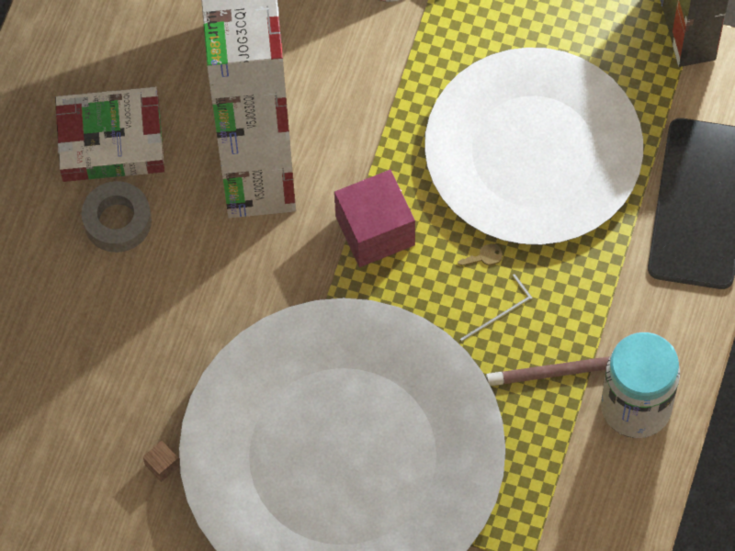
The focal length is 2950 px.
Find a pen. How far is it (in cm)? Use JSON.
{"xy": [548, 371], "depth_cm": 247.8}
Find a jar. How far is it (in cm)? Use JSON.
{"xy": [640, 385], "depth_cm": 237.8}
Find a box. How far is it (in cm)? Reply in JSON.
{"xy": [249, 105], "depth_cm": 235.7}
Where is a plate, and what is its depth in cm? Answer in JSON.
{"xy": [534, 145], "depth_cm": 256.8}
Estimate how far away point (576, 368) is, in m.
2.479
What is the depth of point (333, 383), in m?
2.483
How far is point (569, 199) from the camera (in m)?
2.546
